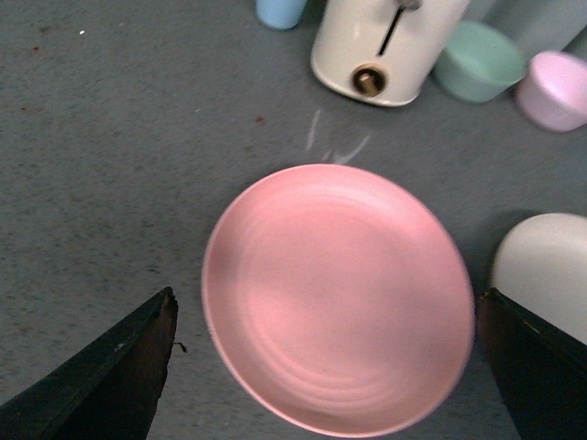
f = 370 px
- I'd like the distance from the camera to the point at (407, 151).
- Estimated at 42.7 cm.
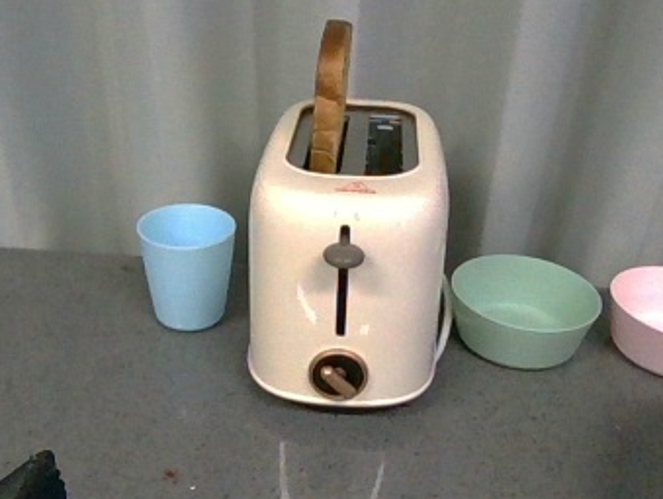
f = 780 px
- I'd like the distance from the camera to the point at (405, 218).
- Estimated at 48.3 cm.
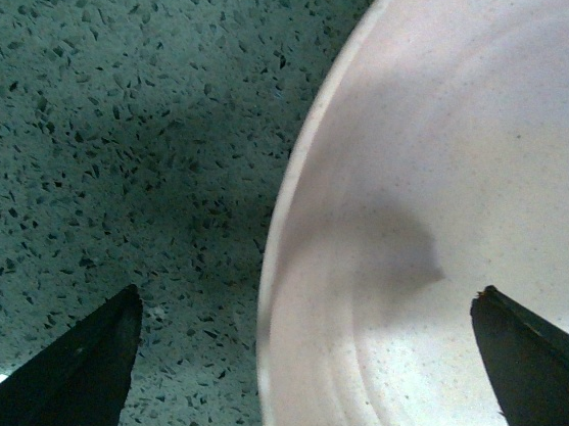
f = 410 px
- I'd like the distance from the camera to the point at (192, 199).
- Estimated at 10.5 cm.
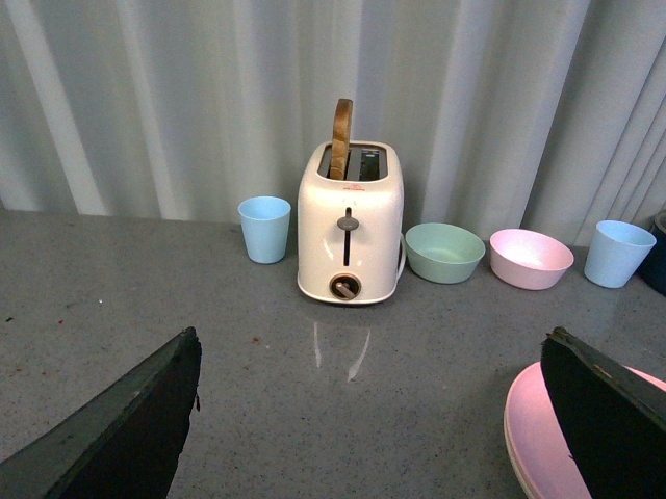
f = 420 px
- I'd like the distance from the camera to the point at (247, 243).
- Estimated at 64.6 cm.
